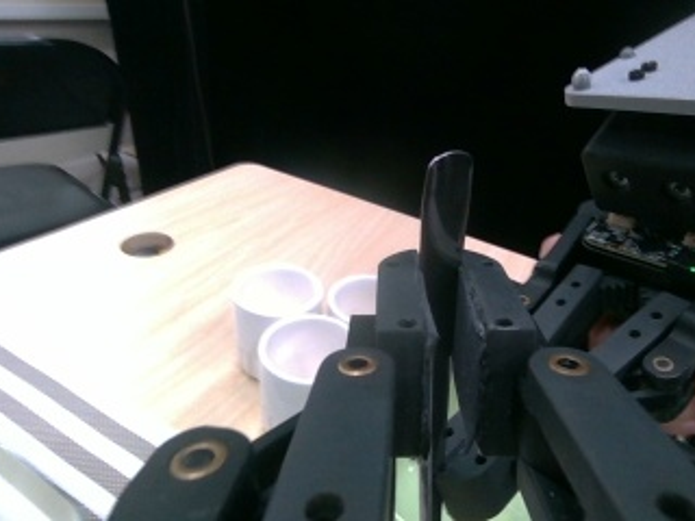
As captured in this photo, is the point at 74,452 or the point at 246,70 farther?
the point at 246,70

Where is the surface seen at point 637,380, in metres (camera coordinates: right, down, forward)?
(0.083, 0.035, 0.127)

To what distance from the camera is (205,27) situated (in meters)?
1.424

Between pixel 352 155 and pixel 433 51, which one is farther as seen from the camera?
pixel 352 155

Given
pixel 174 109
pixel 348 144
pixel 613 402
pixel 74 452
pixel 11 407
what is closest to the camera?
pixel 613 402

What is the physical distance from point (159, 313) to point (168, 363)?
62 millimetres

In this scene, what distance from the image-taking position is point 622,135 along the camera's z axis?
15.0 cm

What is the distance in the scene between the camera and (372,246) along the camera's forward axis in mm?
546

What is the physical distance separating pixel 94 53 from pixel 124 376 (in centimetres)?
72.4

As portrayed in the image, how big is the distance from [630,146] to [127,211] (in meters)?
0.538

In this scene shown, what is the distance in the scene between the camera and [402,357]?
0.251 feet

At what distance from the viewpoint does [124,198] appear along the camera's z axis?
1.096m

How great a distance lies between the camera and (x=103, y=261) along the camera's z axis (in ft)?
1.558

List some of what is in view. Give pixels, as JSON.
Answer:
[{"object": "metal spoon", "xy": [446, 213]}]

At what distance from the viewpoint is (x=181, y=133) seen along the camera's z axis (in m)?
1.550

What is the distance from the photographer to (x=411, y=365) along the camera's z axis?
0.076 metres

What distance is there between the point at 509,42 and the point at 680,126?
902mm

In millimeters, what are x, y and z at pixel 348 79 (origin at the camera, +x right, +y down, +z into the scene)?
(5, -459, 1194)
